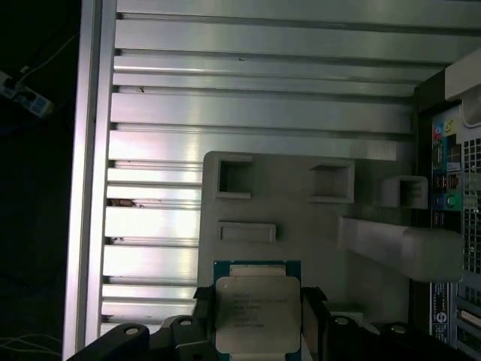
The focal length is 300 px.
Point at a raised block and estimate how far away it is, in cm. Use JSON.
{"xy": [247, 231], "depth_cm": 29.1}
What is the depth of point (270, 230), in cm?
29.1
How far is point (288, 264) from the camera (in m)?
0.156
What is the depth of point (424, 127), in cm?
30.0
